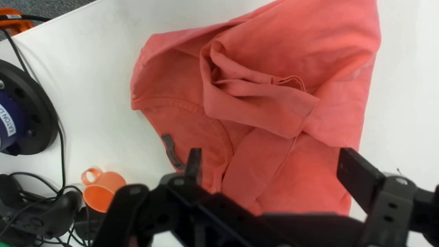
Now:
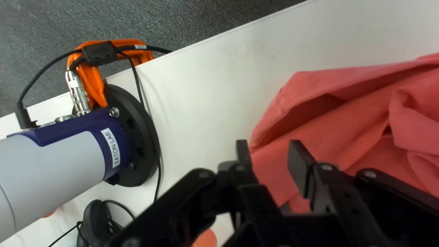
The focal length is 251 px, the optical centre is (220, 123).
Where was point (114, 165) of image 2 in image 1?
[9, 134]
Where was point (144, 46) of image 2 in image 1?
[19, 16]
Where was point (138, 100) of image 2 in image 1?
[21, 69]
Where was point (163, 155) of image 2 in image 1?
[61, 119]
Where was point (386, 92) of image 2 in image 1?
[208, 45]
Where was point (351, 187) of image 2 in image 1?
on the gripper
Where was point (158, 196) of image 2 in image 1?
[65, 157]
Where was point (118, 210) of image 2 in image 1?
[27, 179]
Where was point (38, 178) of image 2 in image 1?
out of view
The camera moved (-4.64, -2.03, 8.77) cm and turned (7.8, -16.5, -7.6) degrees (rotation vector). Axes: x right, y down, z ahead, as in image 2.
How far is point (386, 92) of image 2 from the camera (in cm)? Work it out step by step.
In image 1: (208, 45)
Lens distortion: small
Without the rotation = (208, 45) rotated by (-7.8, 16.5, 7.6) degrees = (289, 83)
Parallax in x = 289 - 386 = -97 px
Pixels from centre = 289 - 220 = 69 px
Depth = (focal length × move right - pixels from centre × move ahead) / parallax = (251 × (-4.64) - 69 × 8.77) / (-97) = (-1164.64 - 605.13) / (-97) = -1769.77 / (-97) = 18.2 cm
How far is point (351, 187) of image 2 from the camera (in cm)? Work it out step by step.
In image 1: it moves with the camera, so can't triangulate
Estimated depth ≈ 10.3 cm
